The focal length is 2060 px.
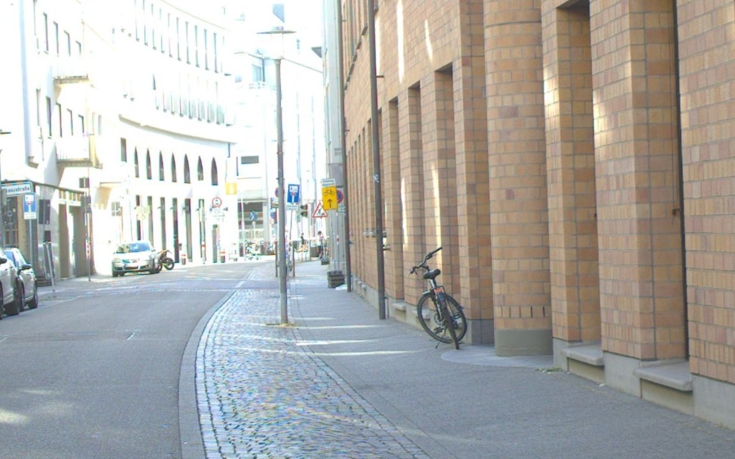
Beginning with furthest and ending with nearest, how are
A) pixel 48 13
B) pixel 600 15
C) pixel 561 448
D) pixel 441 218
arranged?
pixel 48 13
pixel 441 218
pixel 600 15
pixel 561 448

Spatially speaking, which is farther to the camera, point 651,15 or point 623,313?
point 623,313

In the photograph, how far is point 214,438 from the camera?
49.7ft

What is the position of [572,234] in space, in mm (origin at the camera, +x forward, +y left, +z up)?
(19889, -1978, -46)

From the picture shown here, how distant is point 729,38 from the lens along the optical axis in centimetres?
1405

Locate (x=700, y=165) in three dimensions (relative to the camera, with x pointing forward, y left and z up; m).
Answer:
(14.78, -2.39, 0.46)

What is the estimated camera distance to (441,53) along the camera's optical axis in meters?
27.9

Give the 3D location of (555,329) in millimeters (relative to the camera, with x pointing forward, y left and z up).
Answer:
(21909, -2010, -1059)

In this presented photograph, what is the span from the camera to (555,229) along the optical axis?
863 inches

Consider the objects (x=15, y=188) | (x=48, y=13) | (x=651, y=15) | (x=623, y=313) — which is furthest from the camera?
(x=48, y=13)

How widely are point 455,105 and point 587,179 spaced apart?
25.0ft

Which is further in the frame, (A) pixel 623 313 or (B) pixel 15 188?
(B) pixel 15 188

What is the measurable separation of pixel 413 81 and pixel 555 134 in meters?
10.1

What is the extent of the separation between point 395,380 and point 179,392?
2.23 meters

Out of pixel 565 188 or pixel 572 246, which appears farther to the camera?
pixel 565 188

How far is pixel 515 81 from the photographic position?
2211 cm

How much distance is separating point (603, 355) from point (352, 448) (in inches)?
183

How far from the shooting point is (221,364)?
23.5 m

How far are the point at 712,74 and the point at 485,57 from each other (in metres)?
10.3

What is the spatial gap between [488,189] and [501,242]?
0.66m

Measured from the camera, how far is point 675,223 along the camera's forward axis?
16440 mm

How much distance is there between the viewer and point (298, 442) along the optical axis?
48.6 feet

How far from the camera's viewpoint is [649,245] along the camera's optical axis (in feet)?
54.5
